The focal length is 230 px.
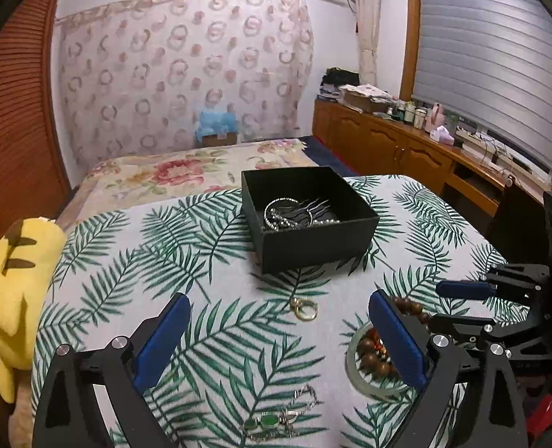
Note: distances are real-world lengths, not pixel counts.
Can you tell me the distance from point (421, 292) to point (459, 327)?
10.5 centimetres

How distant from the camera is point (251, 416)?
12.2 cm

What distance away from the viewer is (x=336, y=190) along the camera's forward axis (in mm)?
309

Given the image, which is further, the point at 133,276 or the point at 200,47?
the point at 200,47

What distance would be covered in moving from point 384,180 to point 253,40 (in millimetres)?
1927

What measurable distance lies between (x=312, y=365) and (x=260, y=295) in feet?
0.272

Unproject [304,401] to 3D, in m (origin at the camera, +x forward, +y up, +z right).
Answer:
(0.133, -0.132, 0.020)

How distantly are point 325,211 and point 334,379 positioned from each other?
22.8 cm

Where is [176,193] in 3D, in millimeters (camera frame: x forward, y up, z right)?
(896, 129, -417)

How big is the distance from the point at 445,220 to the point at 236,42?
205.4 cm

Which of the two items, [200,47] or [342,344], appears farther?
[200,47]

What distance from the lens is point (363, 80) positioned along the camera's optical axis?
1.750 m

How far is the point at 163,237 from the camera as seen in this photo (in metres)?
0.268

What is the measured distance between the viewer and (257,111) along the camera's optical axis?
6.406 feet

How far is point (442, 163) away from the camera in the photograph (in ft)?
3.461

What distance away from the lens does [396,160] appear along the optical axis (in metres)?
1.387

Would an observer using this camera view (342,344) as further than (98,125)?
No

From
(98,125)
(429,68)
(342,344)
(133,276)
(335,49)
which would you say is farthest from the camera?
(335,49)

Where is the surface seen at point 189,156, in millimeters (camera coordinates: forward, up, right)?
(1203, 384, -488)

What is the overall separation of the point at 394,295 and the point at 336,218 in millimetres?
140

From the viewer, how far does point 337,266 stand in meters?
0.246

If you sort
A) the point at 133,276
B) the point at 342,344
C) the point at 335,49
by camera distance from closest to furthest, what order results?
the point at 342,344, the point at 133,276, the point at 335,49

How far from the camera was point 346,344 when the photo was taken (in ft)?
0.567
